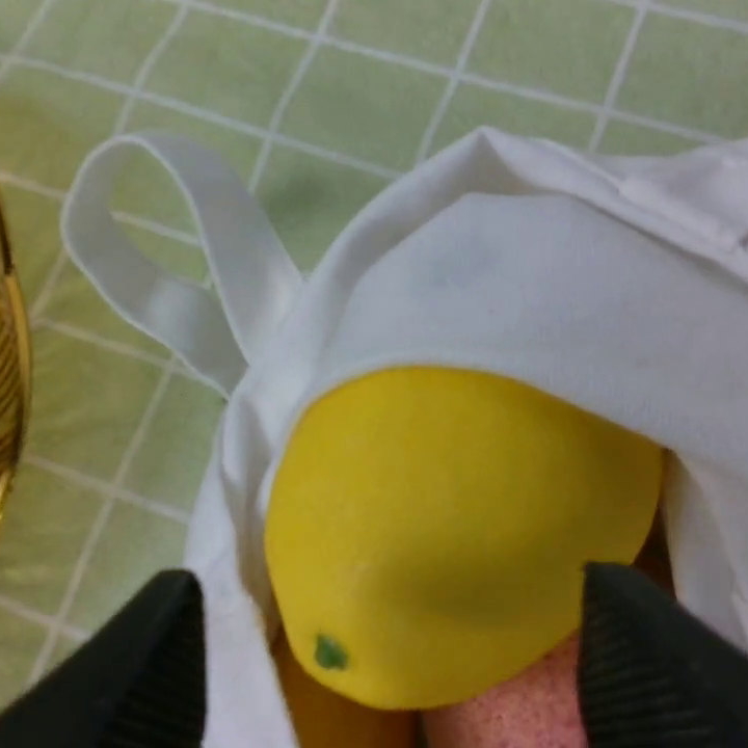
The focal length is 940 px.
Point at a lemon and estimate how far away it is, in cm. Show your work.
Location: (452, 519)
Endpoints: (372, 707), (516, 380)
Size in pixels = √((516 - 372)² + (707 - 380)²) = 357 px
Actual size ≈ 6.3 cm
Distance from the camera = focal length · actual size / size in pixels = 940 · 6.3 / 357 = 16.6 cm
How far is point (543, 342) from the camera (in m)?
0.17
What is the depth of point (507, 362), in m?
0.17
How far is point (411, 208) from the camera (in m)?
0.21
